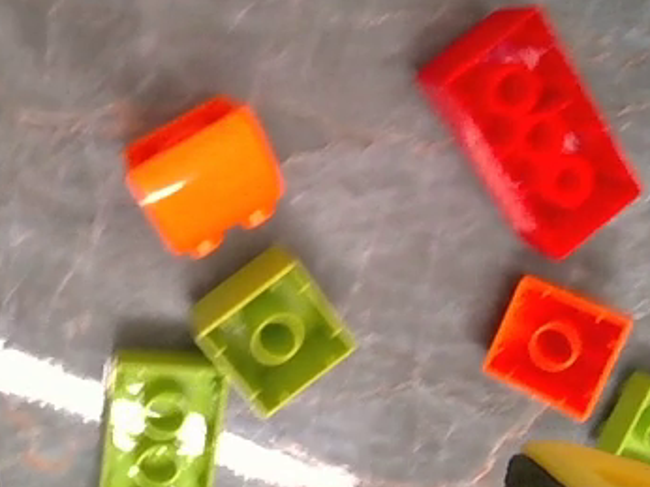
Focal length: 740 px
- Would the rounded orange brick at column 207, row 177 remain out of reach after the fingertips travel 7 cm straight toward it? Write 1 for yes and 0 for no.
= 1
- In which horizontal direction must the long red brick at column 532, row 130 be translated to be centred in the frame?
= left
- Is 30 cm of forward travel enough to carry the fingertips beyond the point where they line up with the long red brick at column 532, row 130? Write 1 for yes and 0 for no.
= 1
